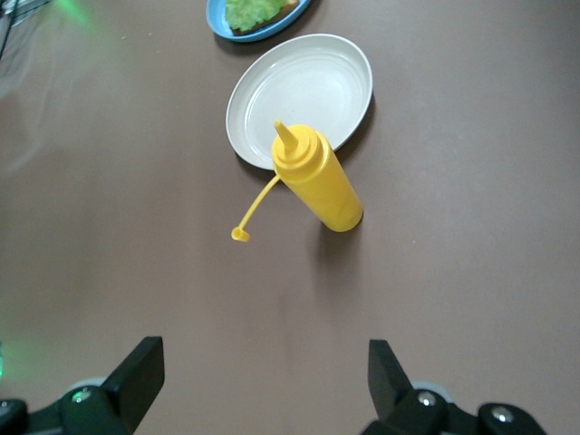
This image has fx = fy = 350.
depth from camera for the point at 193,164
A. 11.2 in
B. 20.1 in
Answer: B
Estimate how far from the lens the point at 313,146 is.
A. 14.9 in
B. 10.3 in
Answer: B
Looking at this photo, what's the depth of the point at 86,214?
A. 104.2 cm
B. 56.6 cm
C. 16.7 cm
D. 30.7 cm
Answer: B
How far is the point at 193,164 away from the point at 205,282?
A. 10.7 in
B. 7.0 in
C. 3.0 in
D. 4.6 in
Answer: B
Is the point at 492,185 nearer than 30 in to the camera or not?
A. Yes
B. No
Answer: A
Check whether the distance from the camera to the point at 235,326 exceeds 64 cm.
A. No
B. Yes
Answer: A
